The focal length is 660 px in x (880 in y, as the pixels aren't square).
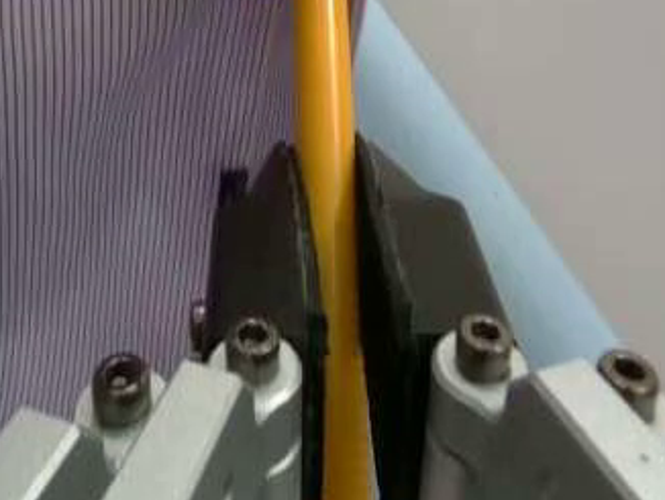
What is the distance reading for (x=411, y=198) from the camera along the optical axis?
0.116 metres

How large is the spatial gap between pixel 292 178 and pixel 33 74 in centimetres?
7.7

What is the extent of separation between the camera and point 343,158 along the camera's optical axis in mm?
123

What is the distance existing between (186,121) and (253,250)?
72 mm

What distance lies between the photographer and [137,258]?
0.178 metres

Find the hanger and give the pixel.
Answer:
(323, 111)

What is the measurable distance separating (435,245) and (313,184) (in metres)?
0.026

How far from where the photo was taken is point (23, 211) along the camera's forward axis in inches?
6.48

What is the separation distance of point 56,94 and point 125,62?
0.018 meters

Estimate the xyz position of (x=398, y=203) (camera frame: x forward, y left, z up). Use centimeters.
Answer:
(11.5, -1.1, 0.6)

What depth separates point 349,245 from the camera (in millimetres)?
119

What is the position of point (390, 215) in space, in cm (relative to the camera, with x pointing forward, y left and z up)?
(11.2, -0.9, 0.4)

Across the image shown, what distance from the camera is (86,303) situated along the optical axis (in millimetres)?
178

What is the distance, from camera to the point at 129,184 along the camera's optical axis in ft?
0.566

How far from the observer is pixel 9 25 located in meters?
0.148
